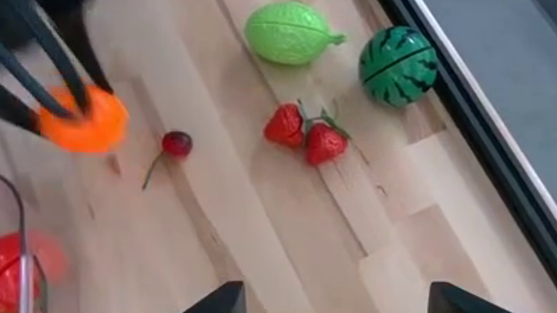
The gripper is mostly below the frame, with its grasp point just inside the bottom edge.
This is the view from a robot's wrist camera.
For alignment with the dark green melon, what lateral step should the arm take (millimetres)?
right by 60

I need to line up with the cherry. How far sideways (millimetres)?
left by 110

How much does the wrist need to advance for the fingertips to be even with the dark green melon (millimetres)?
269

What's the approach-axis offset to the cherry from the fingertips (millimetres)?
251

